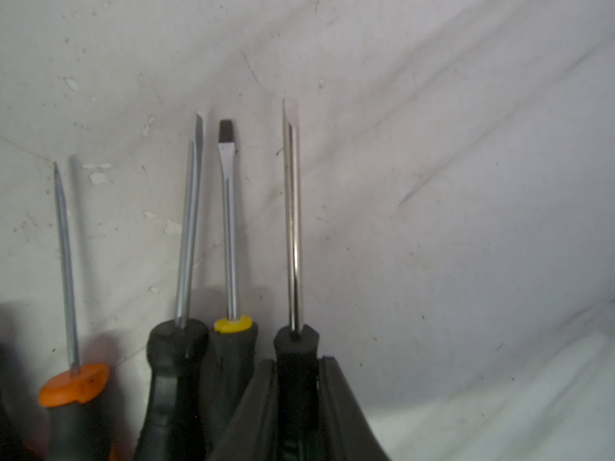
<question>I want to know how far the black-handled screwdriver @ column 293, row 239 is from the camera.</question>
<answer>0.106 meters</answer>
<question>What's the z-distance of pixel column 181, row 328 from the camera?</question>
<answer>0.093 meters</answer>
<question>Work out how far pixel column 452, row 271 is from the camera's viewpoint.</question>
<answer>0.115 meters</answer>
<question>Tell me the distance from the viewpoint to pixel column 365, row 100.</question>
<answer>0.110 meters</answer>
